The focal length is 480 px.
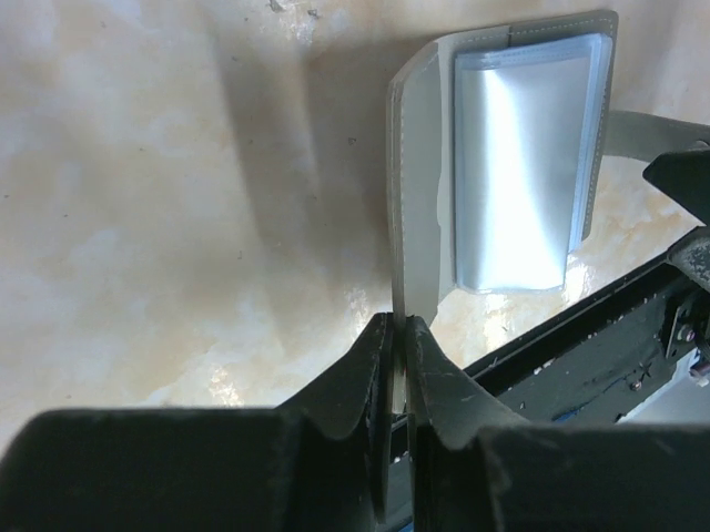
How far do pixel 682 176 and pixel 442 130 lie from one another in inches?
3.98

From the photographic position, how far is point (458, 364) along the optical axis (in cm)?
24.2

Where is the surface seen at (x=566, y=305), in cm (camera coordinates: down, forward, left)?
(2.3, 26.6, -12.1)

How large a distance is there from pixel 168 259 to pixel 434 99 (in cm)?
10.0

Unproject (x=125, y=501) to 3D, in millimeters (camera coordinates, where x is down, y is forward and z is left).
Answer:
(15, 31, 14)

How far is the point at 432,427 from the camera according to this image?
66 mm

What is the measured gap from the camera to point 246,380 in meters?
0.183

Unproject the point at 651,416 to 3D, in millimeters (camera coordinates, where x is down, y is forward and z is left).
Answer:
(135, 405, -265)

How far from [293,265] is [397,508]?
6.87 inches

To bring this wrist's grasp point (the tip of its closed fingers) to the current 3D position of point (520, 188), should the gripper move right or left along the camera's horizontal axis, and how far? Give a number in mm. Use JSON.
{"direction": "right", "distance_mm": 49}

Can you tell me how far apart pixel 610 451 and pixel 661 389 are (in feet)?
1.450

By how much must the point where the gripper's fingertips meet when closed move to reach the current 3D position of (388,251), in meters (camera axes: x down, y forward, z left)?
(-0.025, 0.040, -0.001)

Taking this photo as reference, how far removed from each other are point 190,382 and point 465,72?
0.143 meters

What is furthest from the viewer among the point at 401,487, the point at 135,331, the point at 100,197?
the point at 401,487

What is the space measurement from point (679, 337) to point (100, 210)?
1.246 feet

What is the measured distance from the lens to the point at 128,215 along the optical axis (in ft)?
0.456

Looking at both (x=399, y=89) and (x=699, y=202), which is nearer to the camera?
(x=399, y=89)

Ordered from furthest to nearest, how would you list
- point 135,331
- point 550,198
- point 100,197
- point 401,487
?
point 401,487 → point 550,198 → point 135,331 → point 100,197

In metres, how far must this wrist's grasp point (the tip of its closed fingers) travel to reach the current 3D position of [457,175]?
0.064

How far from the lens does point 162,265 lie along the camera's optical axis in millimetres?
150

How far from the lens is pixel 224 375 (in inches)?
7.00

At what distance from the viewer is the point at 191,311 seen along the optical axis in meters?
0.161

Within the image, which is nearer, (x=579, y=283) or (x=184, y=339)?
(x=184, y=339)

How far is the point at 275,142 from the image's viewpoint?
5.87 inches

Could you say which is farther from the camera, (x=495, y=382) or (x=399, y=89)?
(x=495, y=382)

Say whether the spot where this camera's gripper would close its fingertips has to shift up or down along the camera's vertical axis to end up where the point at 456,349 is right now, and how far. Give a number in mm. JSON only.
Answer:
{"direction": "down", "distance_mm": 22}

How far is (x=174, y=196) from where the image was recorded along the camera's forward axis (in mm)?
143
